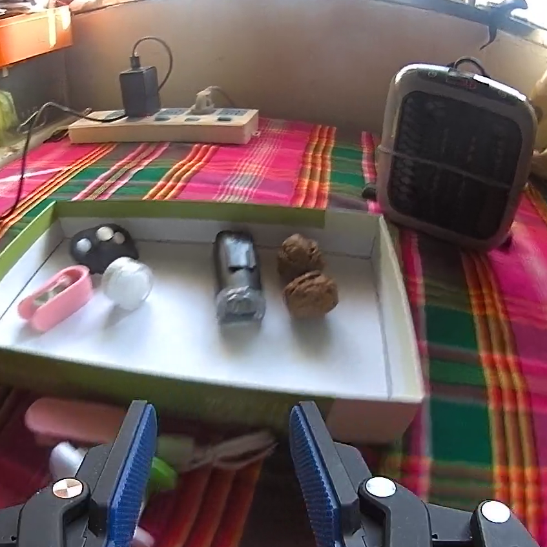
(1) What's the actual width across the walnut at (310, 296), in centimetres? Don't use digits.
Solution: Three centimetres
